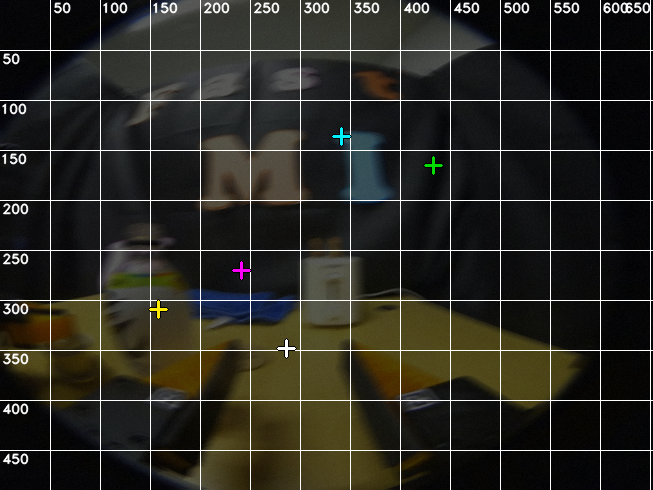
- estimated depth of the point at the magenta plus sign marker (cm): 73.7
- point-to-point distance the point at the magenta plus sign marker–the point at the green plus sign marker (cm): 86.6
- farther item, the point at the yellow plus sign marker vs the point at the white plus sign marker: point at the white plus sign marker
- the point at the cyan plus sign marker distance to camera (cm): 72.2
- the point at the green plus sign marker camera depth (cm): 73.1
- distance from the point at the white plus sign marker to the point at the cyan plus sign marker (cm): 78.1
